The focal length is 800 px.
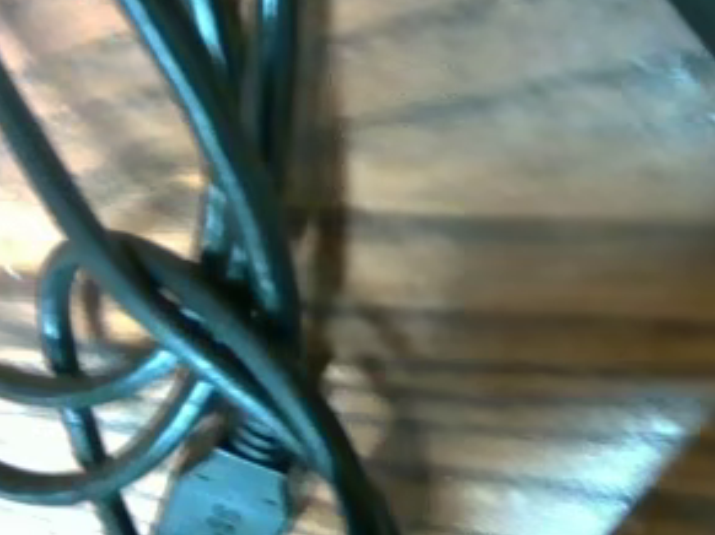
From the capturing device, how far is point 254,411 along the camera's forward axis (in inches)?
3.55

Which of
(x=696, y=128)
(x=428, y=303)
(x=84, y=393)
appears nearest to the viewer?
(x=696, y=128)

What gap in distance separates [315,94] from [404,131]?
0.40 inches

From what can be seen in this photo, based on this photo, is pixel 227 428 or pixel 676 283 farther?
pixel 227 428

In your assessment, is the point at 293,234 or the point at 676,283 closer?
the point at 676,283

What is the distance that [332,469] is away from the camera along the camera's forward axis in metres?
0.089

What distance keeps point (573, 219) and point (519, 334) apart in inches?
0.57

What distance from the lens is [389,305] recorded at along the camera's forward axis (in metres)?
0.089

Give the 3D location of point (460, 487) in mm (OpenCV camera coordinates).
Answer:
(13, 27, 94)

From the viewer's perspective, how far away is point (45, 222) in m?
0.112

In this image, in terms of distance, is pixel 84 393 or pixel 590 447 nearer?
pixel 590 447

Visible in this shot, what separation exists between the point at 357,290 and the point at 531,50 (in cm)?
3.3

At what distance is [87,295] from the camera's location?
0.112m

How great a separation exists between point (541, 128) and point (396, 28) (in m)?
0.017

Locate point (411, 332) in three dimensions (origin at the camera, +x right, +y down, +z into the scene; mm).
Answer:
(6, 7, 89)

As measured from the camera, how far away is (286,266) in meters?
0.087

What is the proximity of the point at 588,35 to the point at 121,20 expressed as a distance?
0.052m

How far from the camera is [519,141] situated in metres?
0.074

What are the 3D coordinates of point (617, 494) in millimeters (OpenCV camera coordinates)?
(29, 25, 84)

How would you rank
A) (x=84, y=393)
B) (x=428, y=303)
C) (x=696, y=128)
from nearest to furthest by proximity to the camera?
1. (x=696, y=128)
2. (x=428, y=303)
3. (x=84, y=393)

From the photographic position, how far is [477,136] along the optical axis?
7.6cm

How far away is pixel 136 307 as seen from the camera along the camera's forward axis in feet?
0.298
